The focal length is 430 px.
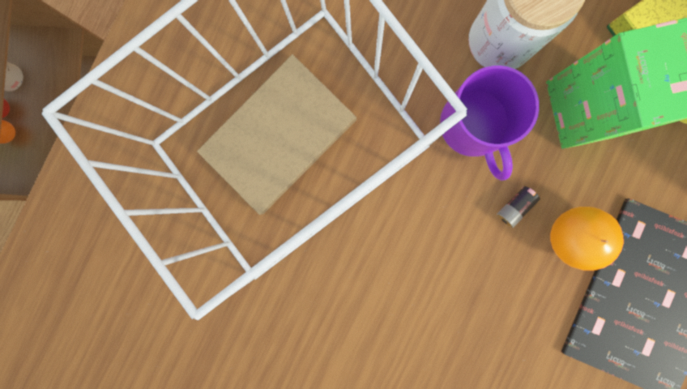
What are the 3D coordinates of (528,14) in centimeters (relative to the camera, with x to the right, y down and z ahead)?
(18.3, -17.7, 42.5)

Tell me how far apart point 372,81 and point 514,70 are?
182 mm

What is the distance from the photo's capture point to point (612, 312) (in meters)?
0.547

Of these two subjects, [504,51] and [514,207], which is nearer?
[504,51]

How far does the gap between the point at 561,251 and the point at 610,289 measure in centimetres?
10.0

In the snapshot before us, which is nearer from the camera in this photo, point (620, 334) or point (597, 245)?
point (597, 245)

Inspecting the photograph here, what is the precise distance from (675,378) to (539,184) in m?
0.294

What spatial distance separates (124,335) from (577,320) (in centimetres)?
59.8

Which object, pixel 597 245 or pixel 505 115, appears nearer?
pixel 597 245

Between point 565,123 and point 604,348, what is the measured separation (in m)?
0.289

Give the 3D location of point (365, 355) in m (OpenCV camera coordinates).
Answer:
(0.029, 0.213, 0.569)

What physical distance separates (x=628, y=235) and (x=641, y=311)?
0.097 metres

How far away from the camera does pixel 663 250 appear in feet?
1.791

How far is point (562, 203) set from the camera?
0.562 metres

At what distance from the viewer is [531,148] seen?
1.854 feet

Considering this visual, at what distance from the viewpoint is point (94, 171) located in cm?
37.8

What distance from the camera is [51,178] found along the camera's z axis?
23.31 inches

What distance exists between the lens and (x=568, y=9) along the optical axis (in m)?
0.423

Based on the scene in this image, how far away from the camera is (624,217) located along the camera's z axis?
54.9cm

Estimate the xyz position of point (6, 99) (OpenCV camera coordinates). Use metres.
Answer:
(-0.979, -0.277, 1.252)

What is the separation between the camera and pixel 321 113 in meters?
0.556
